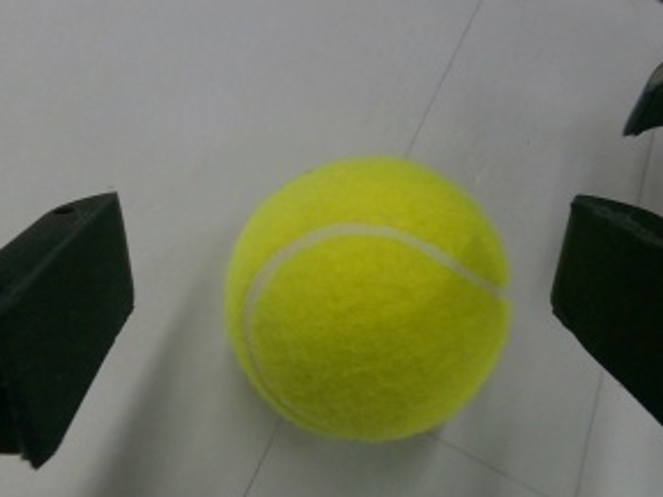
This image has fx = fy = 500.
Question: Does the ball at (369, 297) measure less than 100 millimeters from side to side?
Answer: Yes.

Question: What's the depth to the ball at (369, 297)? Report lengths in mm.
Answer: 93

